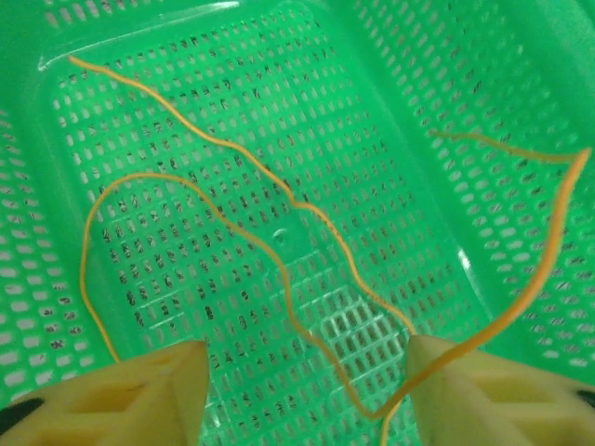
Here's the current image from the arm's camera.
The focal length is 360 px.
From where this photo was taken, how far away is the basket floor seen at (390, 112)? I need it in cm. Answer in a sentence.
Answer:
The depth is 22.3 cm.
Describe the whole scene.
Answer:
The view looks down into a green plastic basket whose floor and sides are full of small holes. Thin orange cord winds across the basket, with part of it rising toward the camera on the right. Two yellowish gripper fingers reach in from the bottom edge.
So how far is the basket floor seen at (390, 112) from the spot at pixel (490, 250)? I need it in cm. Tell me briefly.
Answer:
About 10.0 cm.
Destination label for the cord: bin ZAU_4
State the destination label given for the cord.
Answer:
The cord's destination label is bin ZAU_4.
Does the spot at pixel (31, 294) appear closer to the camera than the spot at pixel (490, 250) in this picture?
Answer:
yes
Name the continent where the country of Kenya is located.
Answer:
Kenya is located in Africa.
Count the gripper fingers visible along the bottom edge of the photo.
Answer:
Two gripper fingers
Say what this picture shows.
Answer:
A robot or hand-held gripper with yellowish fingers is over a green plastic basket with thin orange cord lying in it.
